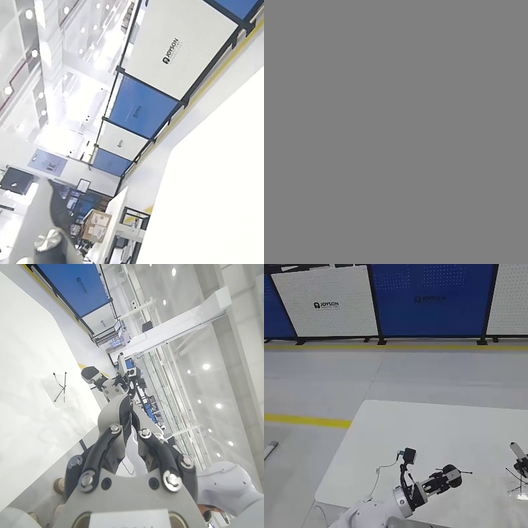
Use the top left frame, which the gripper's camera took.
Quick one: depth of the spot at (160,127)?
406.2 centimeters
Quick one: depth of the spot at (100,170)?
581.0 centimeters
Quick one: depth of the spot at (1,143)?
577.6 centimeters
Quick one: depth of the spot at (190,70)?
301.2 centimeters
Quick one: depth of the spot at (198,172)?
55.8 centimeters
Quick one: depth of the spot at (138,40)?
293.4 centimeters
